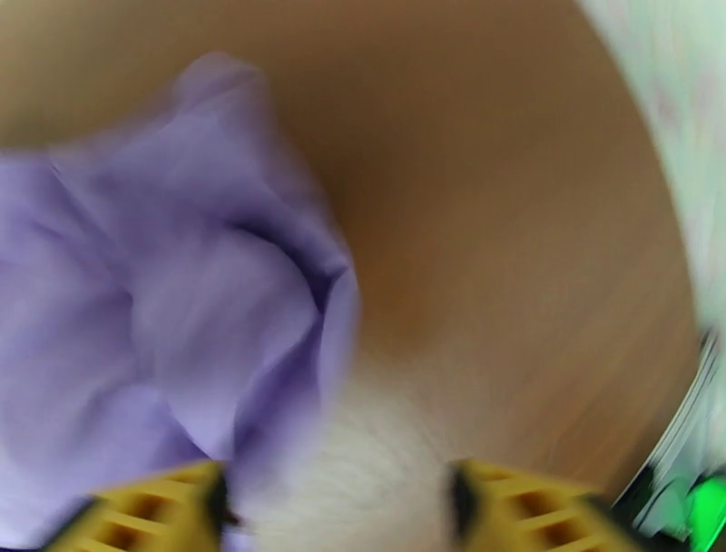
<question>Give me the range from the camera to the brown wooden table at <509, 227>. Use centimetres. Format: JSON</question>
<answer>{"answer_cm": 20.9}</answer>
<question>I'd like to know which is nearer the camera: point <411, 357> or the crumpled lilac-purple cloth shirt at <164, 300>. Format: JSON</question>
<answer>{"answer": "crumpled lilac-purple cloth shirt at <164, 300>"}</answer>
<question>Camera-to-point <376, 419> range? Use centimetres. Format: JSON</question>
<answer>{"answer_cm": 19.4}</answer>
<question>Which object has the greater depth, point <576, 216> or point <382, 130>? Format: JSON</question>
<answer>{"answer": "point <576, 216>"}</answer>
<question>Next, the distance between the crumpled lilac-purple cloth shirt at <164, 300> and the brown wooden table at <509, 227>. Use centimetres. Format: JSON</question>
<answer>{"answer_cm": 18.8}</answer>
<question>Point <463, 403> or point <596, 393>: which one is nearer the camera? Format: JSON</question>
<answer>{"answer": "point <463, 403>"}</answer>
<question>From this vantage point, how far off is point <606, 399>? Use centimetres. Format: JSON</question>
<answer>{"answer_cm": 24.5}</answer>
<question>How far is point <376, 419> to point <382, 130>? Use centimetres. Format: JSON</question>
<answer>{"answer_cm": 15.2}</answer>
